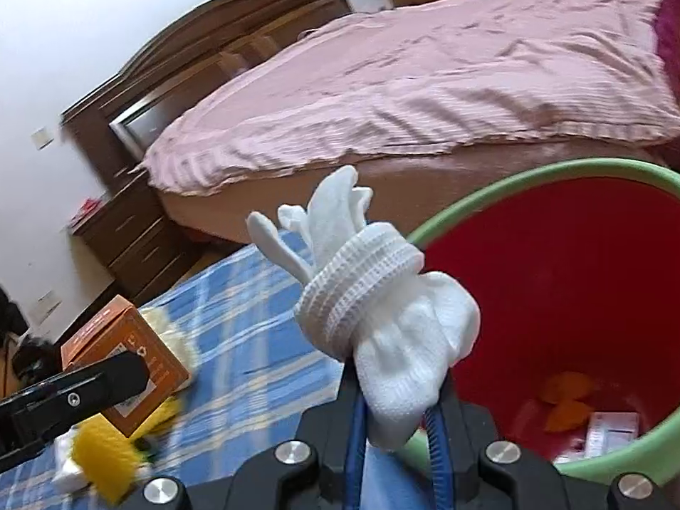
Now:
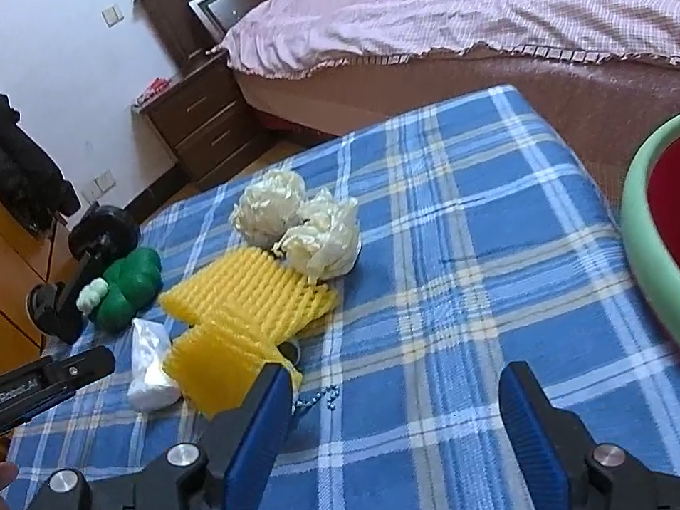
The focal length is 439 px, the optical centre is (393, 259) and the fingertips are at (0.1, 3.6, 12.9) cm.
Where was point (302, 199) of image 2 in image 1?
[161, 331]
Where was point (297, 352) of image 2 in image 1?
[152, 446]
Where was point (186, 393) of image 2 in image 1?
[92, 478]
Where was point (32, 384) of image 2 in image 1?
out of view
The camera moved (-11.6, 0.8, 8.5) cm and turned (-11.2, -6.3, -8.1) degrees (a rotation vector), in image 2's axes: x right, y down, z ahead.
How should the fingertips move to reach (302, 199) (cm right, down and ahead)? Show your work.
Match in image 1: (161, 331)
Lens distortion: too large to triangulate
Depth by eye ≈ 33.7 cm
Right of the camera = (x - centre x) · depth / focal length = (302 - 393) · 33.7 / 439 = -7.0 cm
Down from the camera = (y - centre y) · depth / focal length = (199 - 259) · 33.7 / 439 = -4.6 cm
From the fingertips = (right, down, depth) - fingertips = (-7.0, -4.6, 33.7) - (0.1, 3.6, 12.9) = (-7.1, -8.2, 20.8) cm
Between the fingers? no
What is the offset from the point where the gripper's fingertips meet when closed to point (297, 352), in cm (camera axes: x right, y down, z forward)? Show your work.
Match in image 1: (152, 446)
Lens distortion: too large to triangulate
Depth by eye ≈ 23.7 cm
Right of the camera ≈ -5.4 cm
Down from the camera ≈ 5.2 cm
From the fingertips = (right, down, depth) - fingertips = (-5.4, 5.2, 23.7) - (0.1, 3.6, 12.9) = (-5.5, 1.6, 10.8) cm
Between the fingers? no
